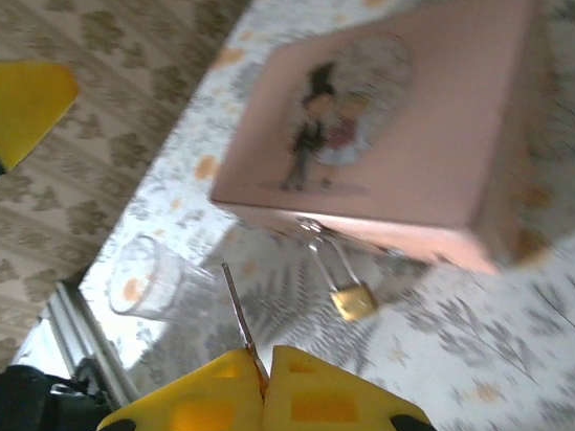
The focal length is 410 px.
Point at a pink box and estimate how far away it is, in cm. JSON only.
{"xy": [411, 134], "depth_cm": 26.6}
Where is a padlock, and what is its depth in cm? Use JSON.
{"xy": [350, 298], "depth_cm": 32.0}
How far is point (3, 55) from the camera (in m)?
0.586
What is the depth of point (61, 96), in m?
0.202
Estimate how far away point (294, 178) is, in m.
0.321
